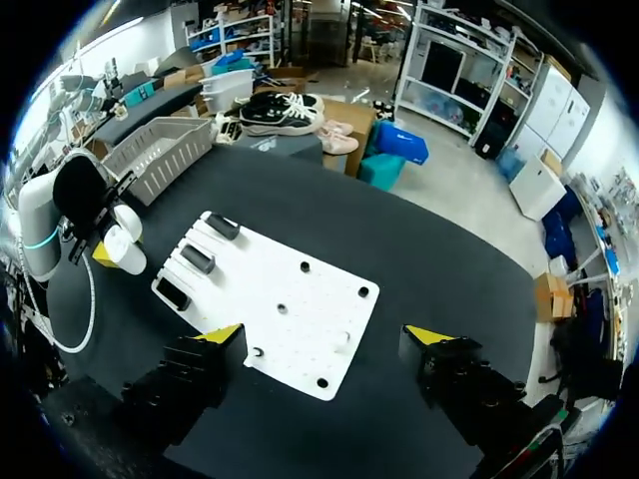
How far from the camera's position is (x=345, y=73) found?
309.9 centimetres

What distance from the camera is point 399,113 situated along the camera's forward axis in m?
2.281

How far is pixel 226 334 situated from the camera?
0.272ft

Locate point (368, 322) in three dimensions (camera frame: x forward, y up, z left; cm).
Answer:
(24.8, -9.0, -5.6)

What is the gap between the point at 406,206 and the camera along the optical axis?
35.3 cm

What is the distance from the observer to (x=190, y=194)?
341mm

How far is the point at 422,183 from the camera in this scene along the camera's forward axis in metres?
1.550

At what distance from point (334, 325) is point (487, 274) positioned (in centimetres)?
29.0

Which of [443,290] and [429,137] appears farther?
[429,137]

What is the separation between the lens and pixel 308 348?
0.728ft

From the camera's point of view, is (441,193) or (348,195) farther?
(441,193)

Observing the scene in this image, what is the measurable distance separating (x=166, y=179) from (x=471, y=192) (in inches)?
85.78

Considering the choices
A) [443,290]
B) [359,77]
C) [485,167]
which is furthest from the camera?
[359,77]

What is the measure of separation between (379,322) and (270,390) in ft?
0.520

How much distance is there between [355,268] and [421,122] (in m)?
2.903

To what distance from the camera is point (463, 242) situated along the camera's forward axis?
1.060ft

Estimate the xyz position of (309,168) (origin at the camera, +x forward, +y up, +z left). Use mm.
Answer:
(385, 160, 29)

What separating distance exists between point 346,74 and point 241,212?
442.8 cm

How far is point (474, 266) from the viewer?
0.299 metres

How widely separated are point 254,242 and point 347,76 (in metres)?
4.310

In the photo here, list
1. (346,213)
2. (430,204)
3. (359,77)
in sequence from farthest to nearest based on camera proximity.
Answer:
1. (359,77)
2. (430,204)
3. (346,213)

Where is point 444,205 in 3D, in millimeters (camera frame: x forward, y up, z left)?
(1448, 361, -957)

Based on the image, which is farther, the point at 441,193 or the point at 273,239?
the point at 441,193
